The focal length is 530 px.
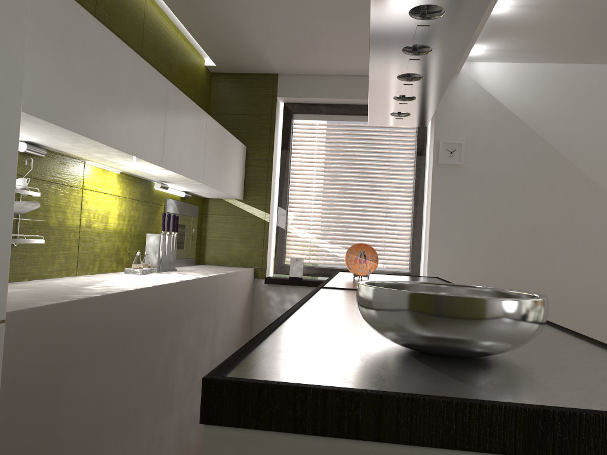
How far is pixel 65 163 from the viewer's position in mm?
2327

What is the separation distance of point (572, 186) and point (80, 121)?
343 cm

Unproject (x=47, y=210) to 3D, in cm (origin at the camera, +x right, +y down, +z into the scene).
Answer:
(-108, -7, 222)

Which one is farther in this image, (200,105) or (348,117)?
(348,117)

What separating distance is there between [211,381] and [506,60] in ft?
13.0

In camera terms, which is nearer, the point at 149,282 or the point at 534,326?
the point at 534,326

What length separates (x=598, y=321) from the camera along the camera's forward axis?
3807 millimetres

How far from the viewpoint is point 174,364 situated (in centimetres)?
251

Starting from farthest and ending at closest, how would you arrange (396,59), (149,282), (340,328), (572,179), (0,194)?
(572,179), (149,282), (396,59), (0,194), (340,328)

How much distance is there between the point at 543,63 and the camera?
3.92m

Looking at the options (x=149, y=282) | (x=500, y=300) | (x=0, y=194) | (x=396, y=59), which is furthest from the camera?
(x=149, y=282)

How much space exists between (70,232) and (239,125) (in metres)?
2.15

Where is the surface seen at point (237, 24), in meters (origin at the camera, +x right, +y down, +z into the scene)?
(-0.42, -1.29, 3.34)

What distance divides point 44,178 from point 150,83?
0.62 metres

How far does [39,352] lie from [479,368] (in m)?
1.20

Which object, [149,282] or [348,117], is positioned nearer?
[149,282]

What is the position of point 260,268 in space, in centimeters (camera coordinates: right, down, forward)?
(-35, 33, 423)

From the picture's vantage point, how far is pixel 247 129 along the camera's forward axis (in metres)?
4.29

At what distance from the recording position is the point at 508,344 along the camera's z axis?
78 centimetres

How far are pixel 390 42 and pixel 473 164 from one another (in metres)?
2.41

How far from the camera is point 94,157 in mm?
2369

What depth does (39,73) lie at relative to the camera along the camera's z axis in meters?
1.59

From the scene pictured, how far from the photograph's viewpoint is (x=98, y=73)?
1.92 metres
